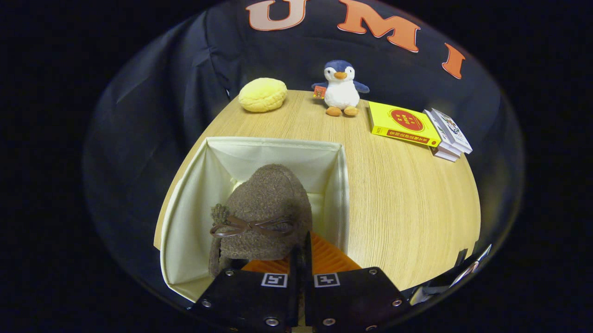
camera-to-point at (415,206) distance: 0.298 m
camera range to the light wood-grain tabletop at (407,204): 0.304 m
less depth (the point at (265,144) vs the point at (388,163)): The point at (265,144)
